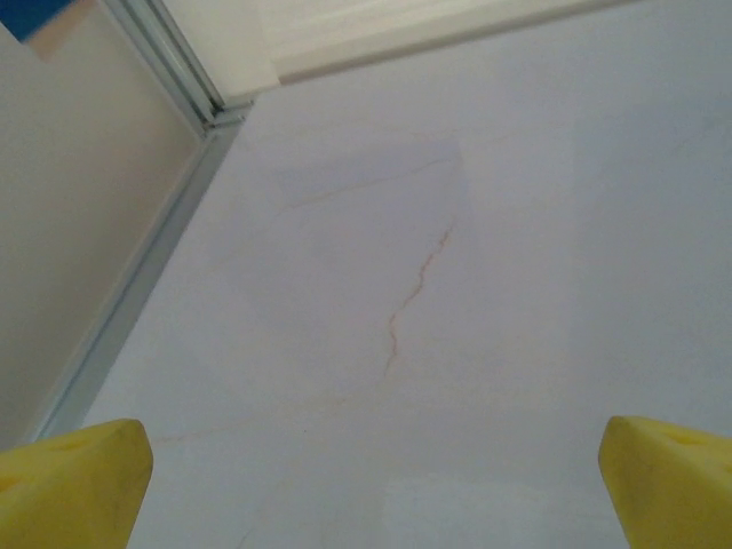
Let me know the depth of pixel (113,520). (in metres) Just the number.
0.083

In this image, is the white table cover at (515,229) over 0.6 metres away from the camera? Answer yes or no.
no

For this image, determine the depth of the aluminium rail at (149,263). (in metres) Just the number.
0.364

quick q: pixel (690,472) under 0.1 metres from the cam? Answer yes or no.
yes

